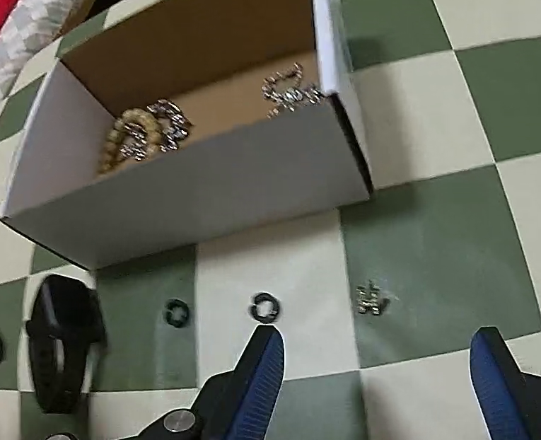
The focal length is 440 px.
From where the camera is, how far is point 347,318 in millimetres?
175

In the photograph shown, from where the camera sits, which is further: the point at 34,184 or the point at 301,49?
the point at 301,49

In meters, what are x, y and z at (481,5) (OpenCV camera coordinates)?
(0.123, -0.135, 0.222)

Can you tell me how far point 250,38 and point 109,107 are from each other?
4.48 inches

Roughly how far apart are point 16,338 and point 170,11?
22.9cm

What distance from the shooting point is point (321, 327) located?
0.584 ft

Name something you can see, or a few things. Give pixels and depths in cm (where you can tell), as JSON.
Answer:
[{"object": "beaded bracelet", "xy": [132, 141]}, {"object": "box", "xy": [208, 183], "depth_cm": 17.7}]

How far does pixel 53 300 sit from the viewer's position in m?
0.21

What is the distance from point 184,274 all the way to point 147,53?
138mm

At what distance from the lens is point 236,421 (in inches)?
3.06

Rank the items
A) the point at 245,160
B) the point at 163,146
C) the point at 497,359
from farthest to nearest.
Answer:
the point at 163,146
the point at 245,160
the point at 497,359

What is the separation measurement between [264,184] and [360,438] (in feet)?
0.35

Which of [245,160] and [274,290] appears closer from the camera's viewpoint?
[245,160]

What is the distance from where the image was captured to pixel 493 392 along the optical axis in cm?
8.0

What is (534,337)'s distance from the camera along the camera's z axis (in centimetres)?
14.0

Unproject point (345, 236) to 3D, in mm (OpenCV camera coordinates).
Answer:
(33, 7, 191)

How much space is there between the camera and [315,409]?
0.16 m

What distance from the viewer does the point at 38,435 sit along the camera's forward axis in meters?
0.22
